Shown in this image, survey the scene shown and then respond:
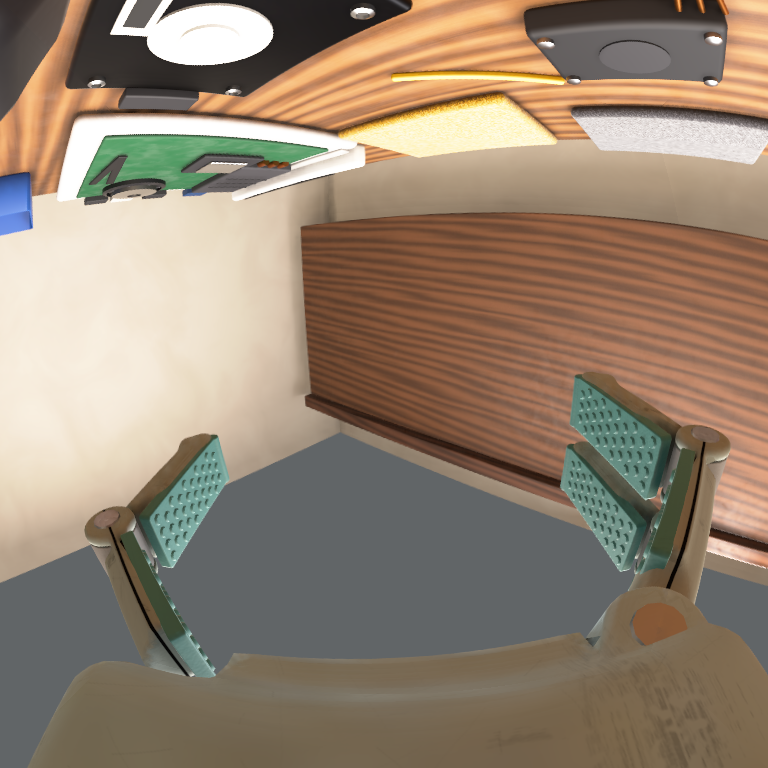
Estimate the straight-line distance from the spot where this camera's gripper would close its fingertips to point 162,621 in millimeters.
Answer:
89

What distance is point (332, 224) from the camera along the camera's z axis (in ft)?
6.183

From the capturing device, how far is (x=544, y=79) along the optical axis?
14.00 inches

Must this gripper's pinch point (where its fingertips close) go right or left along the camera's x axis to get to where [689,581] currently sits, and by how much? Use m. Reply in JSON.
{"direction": "right", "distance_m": 0.042}

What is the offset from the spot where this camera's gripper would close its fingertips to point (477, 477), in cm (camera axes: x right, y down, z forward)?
(52.5, 50.7, 202.0)

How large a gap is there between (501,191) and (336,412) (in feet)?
4.709

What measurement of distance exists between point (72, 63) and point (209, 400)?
1997 millimetres

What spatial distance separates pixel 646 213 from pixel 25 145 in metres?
1.830

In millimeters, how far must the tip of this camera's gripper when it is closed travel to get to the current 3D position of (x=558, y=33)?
358

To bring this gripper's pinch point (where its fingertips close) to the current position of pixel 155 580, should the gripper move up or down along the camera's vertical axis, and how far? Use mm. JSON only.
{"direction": "down", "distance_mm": 18}

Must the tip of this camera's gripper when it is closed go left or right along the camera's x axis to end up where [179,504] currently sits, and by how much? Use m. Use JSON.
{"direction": "left", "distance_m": 0.061}

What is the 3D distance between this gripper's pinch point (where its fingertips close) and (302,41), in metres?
0.388

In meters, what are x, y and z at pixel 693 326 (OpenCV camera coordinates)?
(0.968, -0.180, 0.962)

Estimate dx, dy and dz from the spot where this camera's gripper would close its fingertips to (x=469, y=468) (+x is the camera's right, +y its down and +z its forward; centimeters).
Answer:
(36.8, 34.6, 153.6)

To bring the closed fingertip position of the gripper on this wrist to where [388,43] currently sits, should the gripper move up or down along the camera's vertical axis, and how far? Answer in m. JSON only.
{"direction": "up", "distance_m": 0.385}

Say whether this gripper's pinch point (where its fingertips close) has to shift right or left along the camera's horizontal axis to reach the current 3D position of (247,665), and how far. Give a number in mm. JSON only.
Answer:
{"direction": "left", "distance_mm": 20}

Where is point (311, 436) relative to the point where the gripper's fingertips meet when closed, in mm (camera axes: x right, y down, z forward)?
(-505, 341, 2552)

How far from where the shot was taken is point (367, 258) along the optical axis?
70.66 inches

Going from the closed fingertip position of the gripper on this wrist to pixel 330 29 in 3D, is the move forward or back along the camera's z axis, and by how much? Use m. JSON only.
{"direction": "forward", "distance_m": 0.126}

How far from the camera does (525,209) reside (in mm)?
1558
